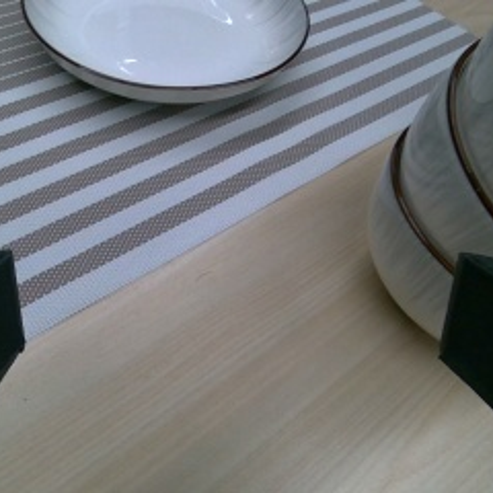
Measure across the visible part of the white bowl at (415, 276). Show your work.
Real span ≈ 7.0 cm
Opposite edges: (380, 174), (435, 338)
Span in pixels = √((435 - 380)² + (338 - 174)²) = 173 px
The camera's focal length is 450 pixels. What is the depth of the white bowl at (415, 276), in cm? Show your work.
Depth = focal length × real span / span in pixels = 450 × 7.0 / 173 = 18.2 cm
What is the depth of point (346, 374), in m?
0.19
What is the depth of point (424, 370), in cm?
19.8
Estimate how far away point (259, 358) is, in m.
0.19
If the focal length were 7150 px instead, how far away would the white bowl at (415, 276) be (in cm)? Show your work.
Depth = focal length × real span / span in pixels = 7150 × 7.0 / 173 = 289.3 cm
